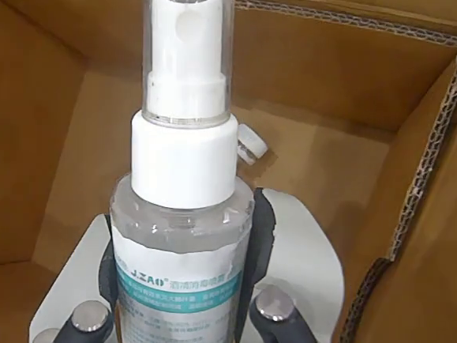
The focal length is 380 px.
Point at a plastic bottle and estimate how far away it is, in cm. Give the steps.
Pixel: (180, 211)
Endpoints: (111, 200), (251, 215)
Size in pixels = √((251 − 111)² + (215 − 200)²) = 141 px
Actual size ≈ 3.7 cm
Distance from the camera = focal length × actual size / size in pixels = 380 × 3.7 / 141 = 10.0 cm
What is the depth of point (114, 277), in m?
0.11
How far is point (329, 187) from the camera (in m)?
0.30
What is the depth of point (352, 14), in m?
0.16
